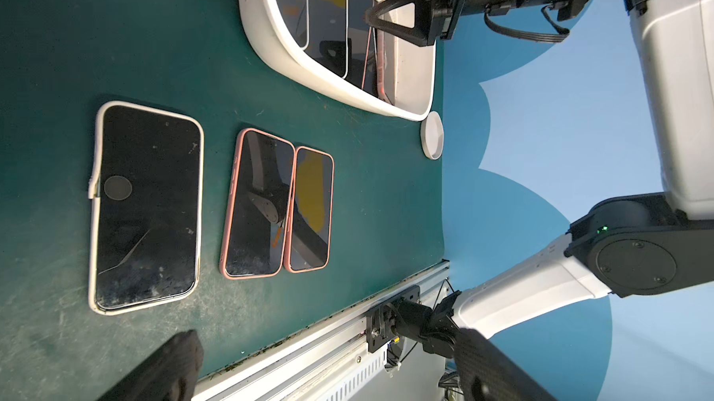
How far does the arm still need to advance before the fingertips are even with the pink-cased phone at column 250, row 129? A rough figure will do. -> Looking down the gripper's axis, the fingertips are behind the pink-cased phone at column 250, row 129 by 0.21 m.
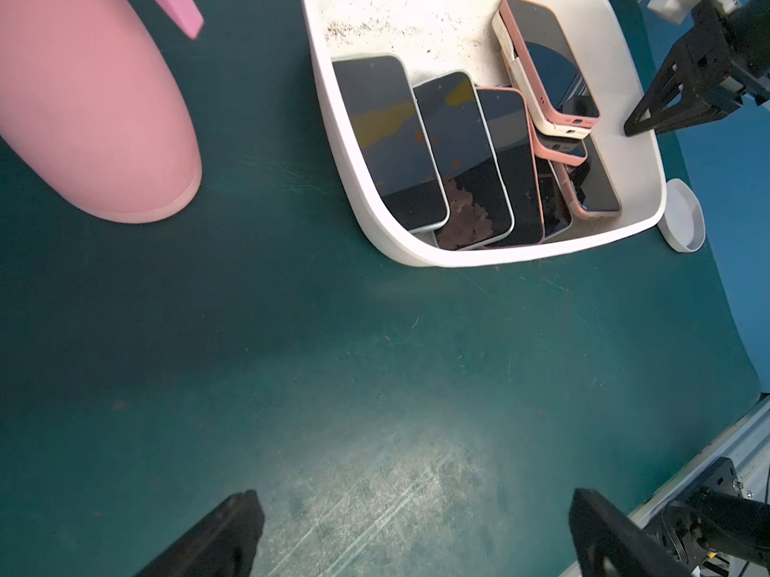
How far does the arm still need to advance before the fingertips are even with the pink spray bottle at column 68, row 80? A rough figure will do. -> Looking down the gripper's axis, the fingertips are behind the pink spray bottle at column 68, row 80 by 0.08 m.
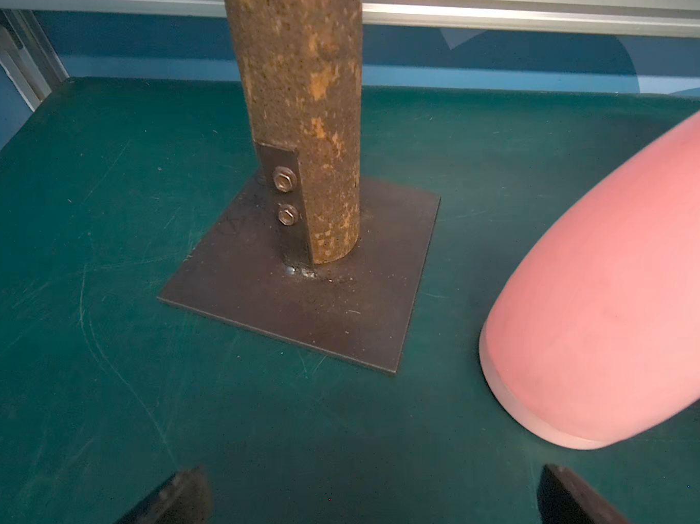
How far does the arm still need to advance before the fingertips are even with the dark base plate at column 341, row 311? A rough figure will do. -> Looking down the gripper's axis, the fingertips are behind the dark base plate at column 341, row 311 by 0.10 m.
